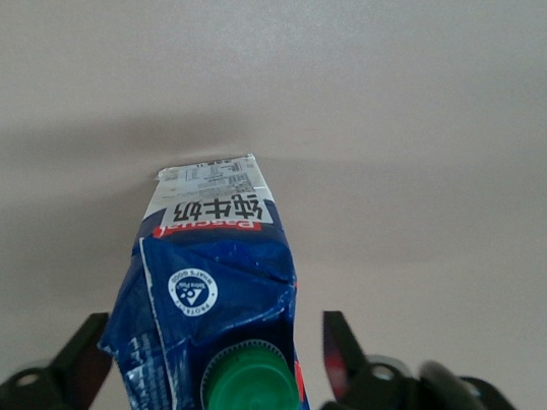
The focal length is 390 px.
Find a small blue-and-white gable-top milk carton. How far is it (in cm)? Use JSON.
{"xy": [214, 279], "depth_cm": 14.2}
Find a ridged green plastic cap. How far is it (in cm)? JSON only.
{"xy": [250, 389], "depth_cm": 12.3}
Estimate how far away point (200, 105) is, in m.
0.298
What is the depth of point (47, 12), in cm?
27.3
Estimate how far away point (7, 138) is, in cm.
29.1
